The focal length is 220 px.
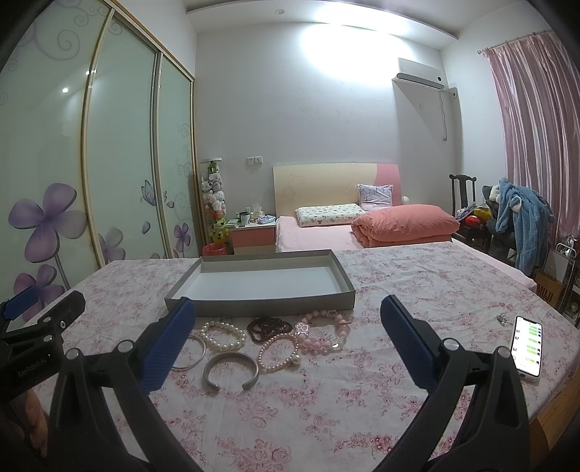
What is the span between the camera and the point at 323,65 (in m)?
2.096

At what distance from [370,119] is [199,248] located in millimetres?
2520

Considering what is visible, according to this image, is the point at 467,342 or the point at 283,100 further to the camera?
the point at 283,100

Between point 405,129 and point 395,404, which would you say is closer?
point 395,404

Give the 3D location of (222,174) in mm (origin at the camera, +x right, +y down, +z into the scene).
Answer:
(-763, -710, 2389)

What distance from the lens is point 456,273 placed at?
41.0 cm

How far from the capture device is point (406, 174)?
245.5cm

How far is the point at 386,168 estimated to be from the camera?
237.6 centimetres

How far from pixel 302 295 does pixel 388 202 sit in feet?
7.447

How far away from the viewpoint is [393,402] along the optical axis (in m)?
0.167

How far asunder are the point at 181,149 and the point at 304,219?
1.446 m

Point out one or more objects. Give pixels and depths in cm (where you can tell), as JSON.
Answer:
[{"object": "bracelets", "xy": [276, 338]}, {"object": "empty tray", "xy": [261, 281], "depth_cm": 46.9}, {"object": "worktop", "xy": [399, 291]}]

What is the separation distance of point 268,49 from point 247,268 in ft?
9.198

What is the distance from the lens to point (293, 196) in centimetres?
242.0

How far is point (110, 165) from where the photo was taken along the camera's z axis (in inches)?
37.80

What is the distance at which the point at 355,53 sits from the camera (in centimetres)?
203.6

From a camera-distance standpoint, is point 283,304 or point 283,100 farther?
point 283,100

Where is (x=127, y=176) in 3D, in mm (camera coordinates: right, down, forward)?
(-1074, -403, 1155)
